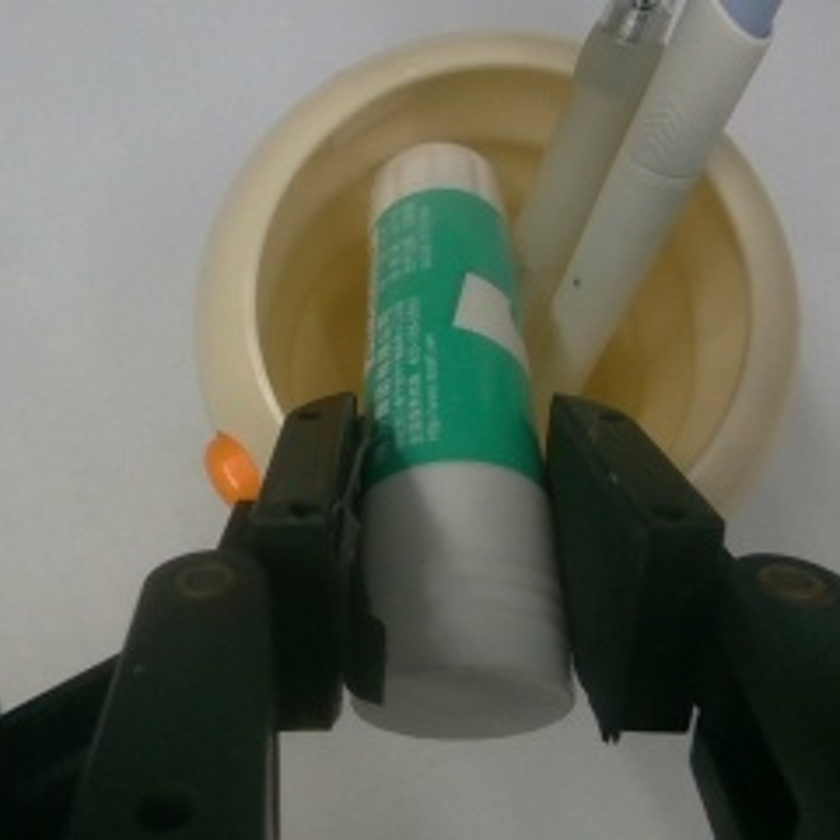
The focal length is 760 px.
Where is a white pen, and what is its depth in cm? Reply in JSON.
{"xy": [719, 36], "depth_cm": 9.7}
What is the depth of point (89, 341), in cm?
22.2
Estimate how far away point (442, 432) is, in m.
0.091
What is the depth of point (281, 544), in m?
0.073
